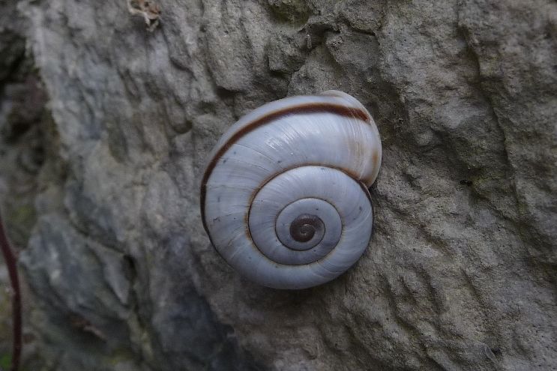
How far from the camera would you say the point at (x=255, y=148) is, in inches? It's about 2.4in away.
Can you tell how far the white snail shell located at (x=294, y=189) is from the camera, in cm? About 6.2cm.
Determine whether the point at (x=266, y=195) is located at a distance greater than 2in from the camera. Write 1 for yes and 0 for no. 1
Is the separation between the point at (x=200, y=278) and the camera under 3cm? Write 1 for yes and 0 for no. 0
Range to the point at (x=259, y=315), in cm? I'd estimate 7.6cm.
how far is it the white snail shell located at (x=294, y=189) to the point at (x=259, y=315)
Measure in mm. About 22mm, straight-line.
